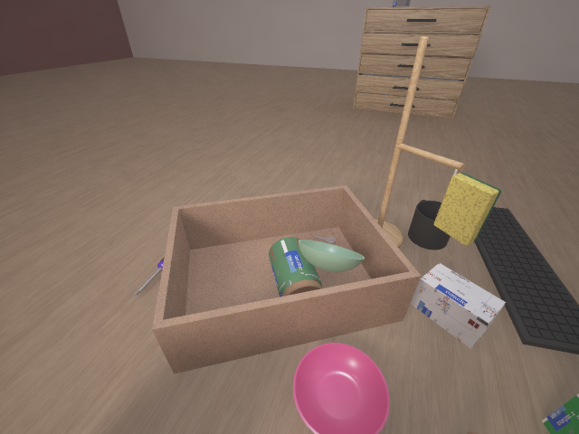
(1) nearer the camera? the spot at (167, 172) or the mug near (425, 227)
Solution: The mug near (425, 227).
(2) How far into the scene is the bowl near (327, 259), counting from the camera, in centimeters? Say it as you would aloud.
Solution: Forty-seven centimetres.
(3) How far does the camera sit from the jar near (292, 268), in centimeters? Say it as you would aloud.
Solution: Fifty-one centimetres.
